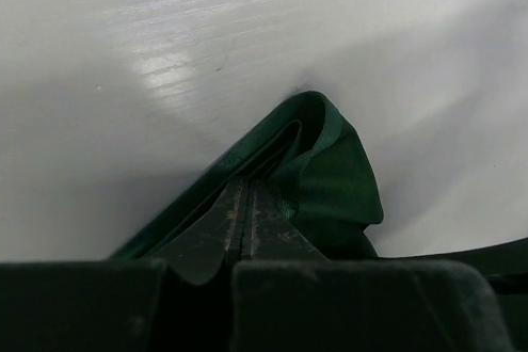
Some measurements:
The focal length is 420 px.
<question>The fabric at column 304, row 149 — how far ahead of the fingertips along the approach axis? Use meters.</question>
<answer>0.007 m.</answer>
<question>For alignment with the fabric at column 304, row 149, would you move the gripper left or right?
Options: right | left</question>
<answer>right</answer>
